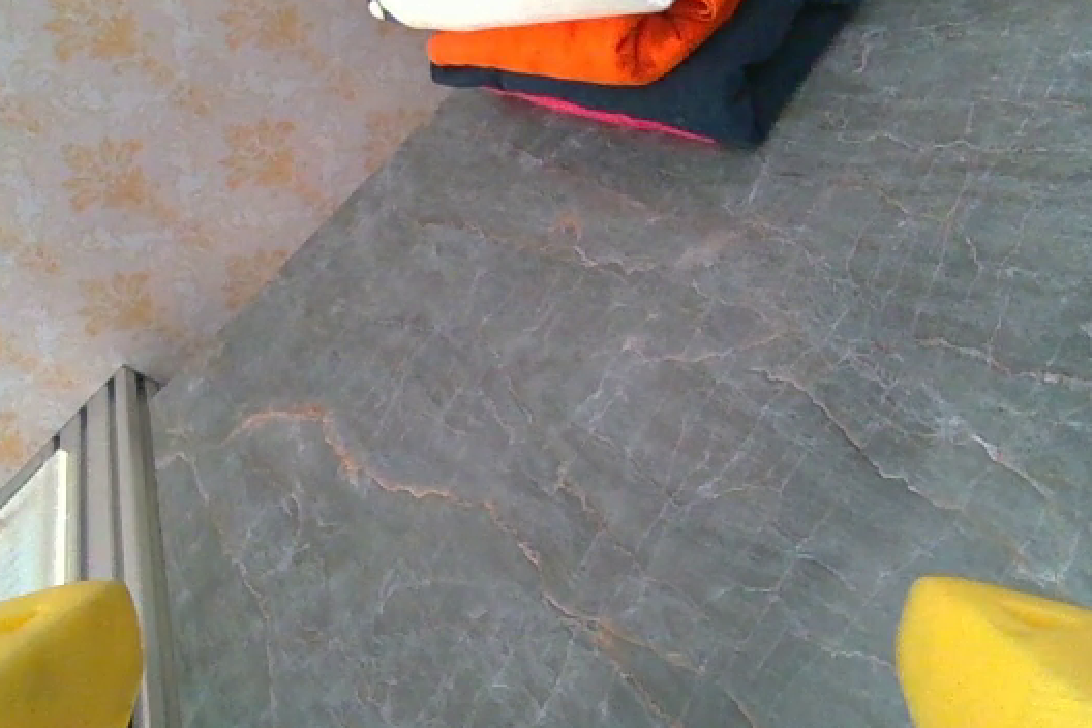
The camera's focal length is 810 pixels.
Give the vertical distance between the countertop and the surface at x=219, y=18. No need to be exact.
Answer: 109 mm
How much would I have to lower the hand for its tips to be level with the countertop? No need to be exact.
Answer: 155 mm
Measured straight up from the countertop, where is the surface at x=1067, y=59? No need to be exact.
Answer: 0 mm
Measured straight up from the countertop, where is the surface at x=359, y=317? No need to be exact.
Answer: 0 mm
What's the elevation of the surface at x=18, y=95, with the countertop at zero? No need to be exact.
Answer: 160 mm
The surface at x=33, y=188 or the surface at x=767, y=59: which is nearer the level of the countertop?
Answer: The surface at x=767, y=59
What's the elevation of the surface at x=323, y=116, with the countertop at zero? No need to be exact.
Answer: 22 mm
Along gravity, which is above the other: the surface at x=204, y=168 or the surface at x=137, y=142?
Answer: The surface at x=137, y=142
